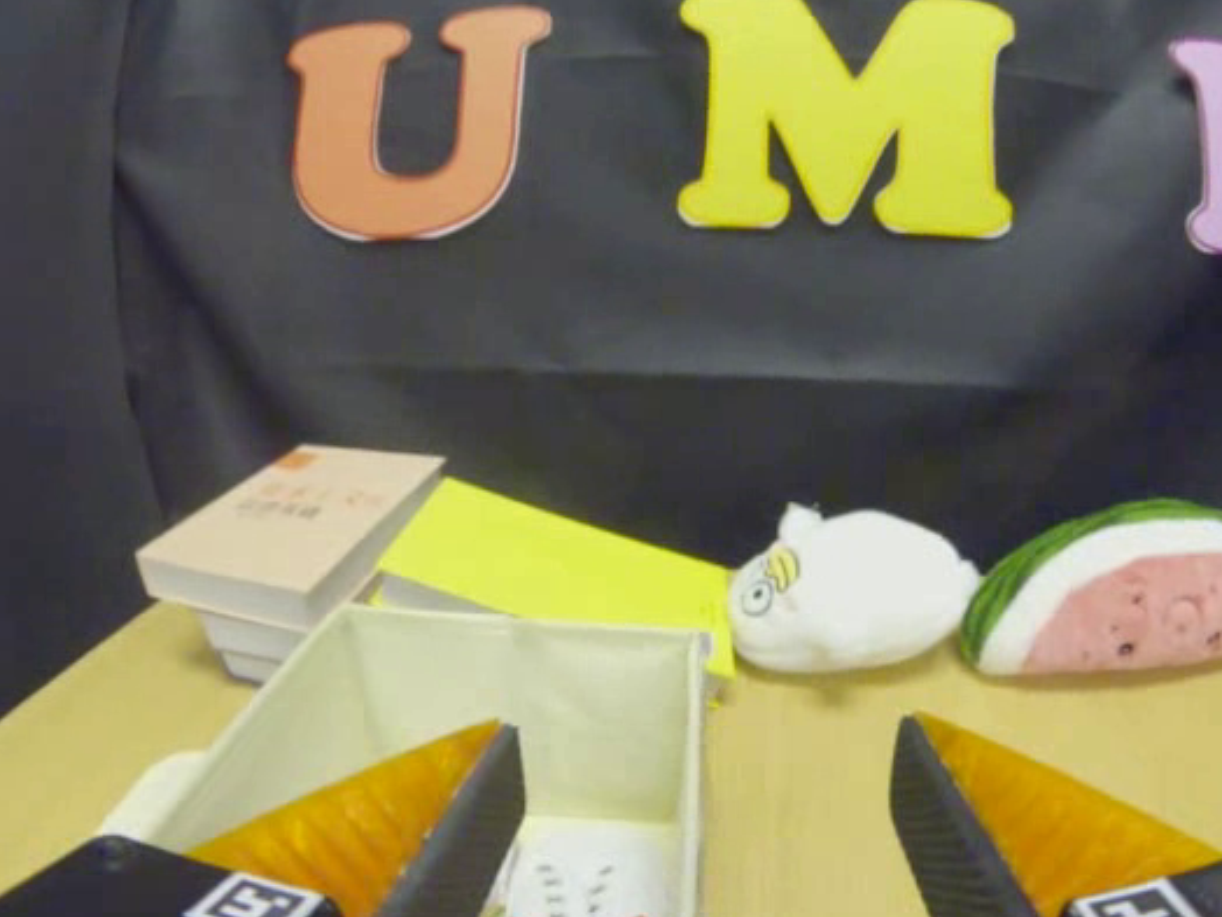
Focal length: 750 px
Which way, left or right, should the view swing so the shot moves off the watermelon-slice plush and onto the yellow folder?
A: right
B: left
B: left
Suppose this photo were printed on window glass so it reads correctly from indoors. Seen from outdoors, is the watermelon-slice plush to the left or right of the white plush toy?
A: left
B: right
A: left
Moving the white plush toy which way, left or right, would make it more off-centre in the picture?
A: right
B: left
A: right
